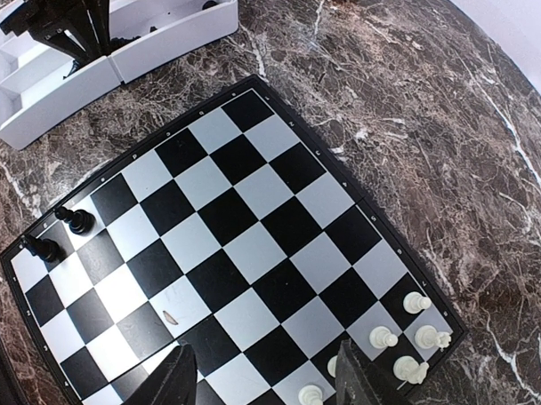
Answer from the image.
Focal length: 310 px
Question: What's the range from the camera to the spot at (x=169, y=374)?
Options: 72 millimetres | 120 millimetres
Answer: 72 millimetres

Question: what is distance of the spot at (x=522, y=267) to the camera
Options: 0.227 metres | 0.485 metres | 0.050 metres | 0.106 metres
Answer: 0.227 metres

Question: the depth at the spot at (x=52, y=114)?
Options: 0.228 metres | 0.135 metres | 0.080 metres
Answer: 0.228 metres

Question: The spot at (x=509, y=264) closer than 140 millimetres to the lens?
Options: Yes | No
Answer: No

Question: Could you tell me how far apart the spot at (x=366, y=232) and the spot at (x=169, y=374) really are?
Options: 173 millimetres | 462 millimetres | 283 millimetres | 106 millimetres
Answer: 173 millimetres

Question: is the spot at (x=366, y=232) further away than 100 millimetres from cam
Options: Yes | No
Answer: Yes

